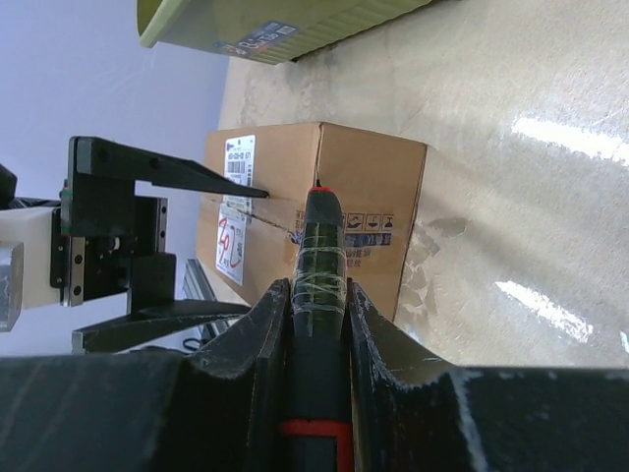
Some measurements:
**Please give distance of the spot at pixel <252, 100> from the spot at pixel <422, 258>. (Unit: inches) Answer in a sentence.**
Between the spot at pixel <252, 100> and the spot at pixel <422, 258>, the distance is 16.0 in.

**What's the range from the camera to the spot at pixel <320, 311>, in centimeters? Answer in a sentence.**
From the viewpoint of this photo, the spot at pixel <320, 311> is 11.7 cm away.

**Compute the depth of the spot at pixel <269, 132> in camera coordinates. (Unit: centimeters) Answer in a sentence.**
In this image, the depth of the spot at pixel <269, 132> is roughly 29.2 cm.

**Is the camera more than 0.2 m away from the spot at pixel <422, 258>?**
yes

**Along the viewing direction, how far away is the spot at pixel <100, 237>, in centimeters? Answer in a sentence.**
The camera sees the spot at pixel <100, 237> at a depth of 26.2 cm.

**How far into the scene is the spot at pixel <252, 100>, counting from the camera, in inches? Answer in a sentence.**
The estimated depth of the spot at pixel <252, 100> from the camera is 22.7 in.

